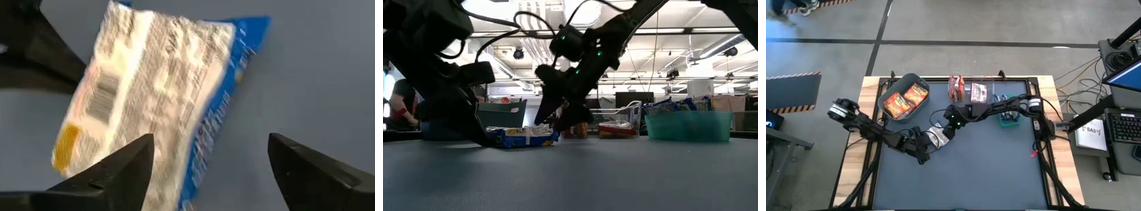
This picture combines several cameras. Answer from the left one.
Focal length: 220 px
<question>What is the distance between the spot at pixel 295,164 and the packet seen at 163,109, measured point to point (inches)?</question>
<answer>Estimated: 2.7 inches.</answer>
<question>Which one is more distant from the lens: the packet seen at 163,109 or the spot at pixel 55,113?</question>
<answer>The spot at pixel 55,113, I'd say.</answer>
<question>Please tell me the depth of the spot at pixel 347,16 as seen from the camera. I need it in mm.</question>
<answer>It's about 117 millimetres away.</answer>
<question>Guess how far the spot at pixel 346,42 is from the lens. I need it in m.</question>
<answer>I'd estimate 0.115 metres.</answer>
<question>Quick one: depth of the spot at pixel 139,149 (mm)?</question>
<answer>Roughly 86 millimetres from the viewpoint.</answer>
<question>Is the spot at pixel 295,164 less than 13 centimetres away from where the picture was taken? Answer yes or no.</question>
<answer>yes</answer>
